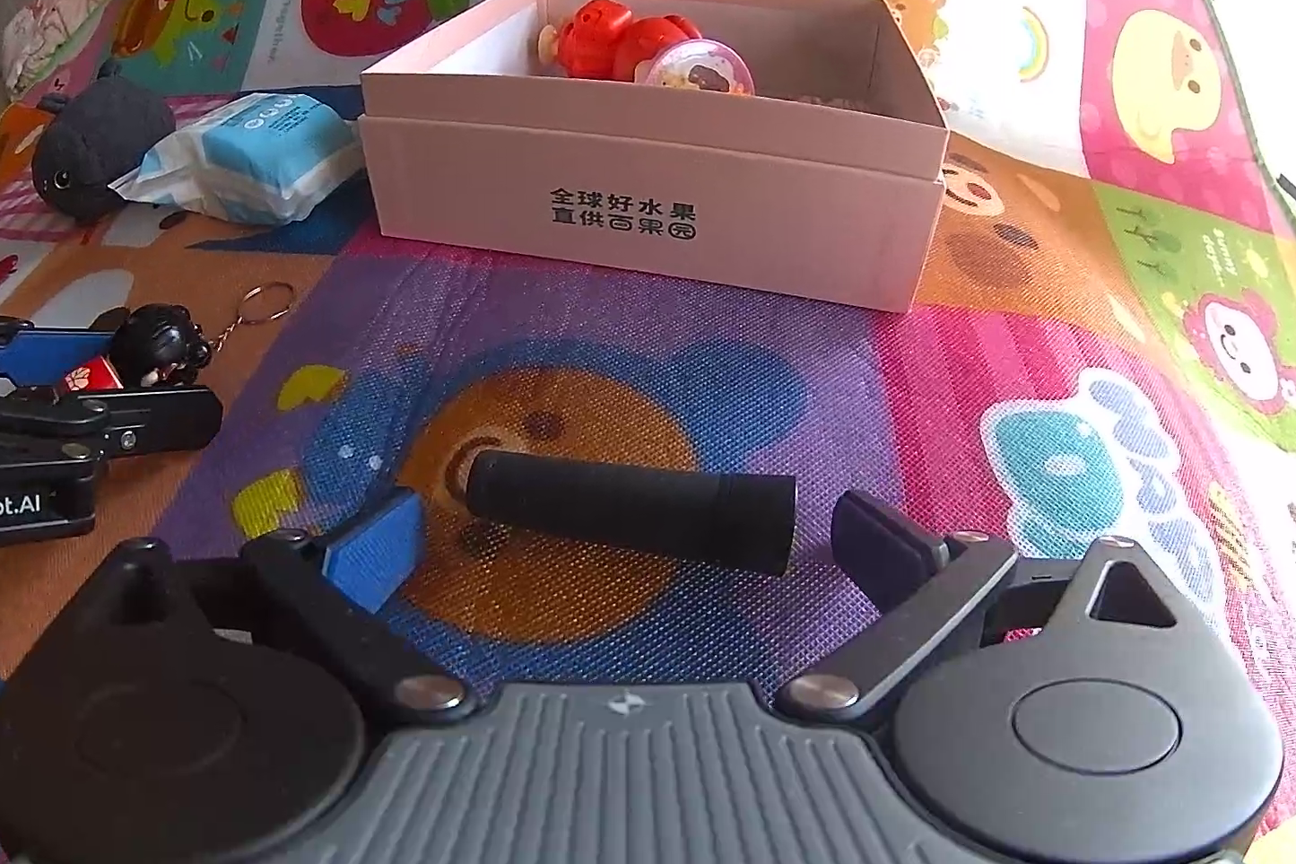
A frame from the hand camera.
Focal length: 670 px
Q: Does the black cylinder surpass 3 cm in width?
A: no
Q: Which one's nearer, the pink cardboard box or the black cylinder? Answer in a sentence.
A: The closer one is the black cylinder.
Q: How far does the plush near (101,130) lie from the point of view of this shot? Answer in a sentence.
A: The plush near (101,130) sits about 24.8 cm away.
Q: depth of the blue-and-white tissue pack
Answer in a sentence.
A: I'd estimate 22.8 cm.
